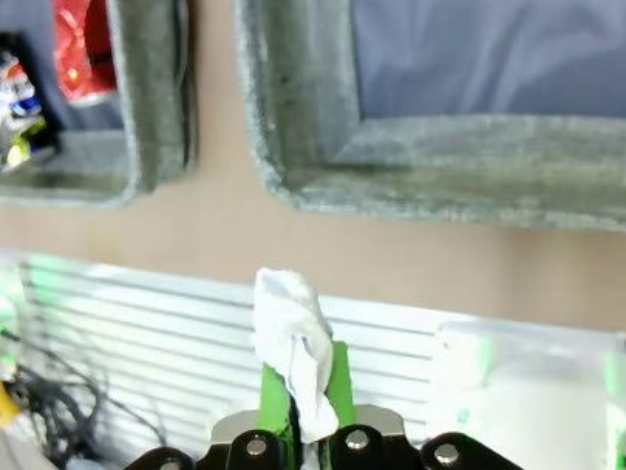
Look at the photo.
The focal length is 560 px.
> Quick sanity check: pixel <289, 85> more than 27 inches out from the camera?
No.
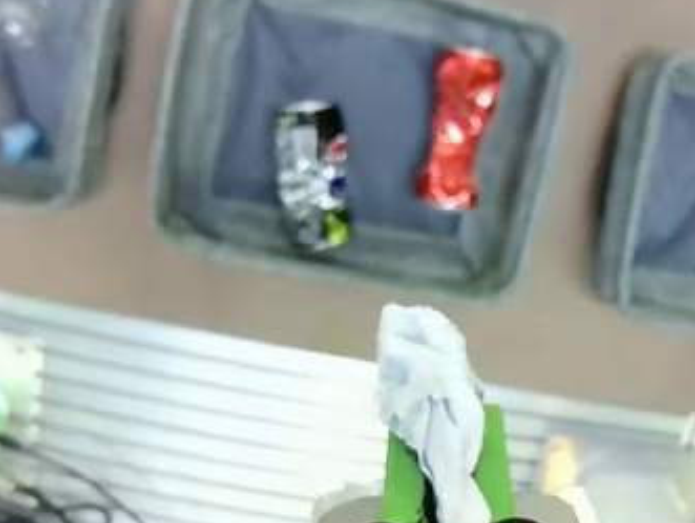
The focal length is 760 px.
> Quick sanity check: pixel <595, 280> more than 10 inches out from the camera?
Yes.
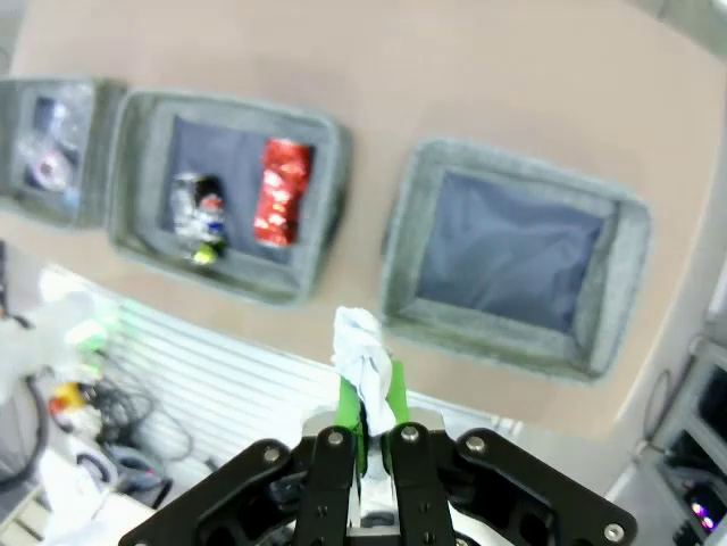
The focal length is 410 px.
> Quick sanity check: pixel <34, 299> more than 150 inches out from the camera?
No.
